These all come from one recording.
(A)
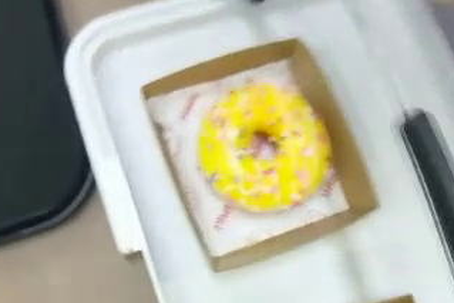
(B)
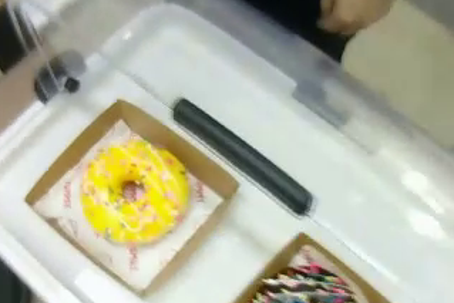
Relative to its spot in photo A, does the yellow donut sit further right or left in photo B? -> left
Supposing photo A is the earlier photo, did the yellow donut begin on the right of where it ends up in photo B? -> yes
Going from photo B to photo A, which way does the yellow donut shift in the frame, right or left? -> right
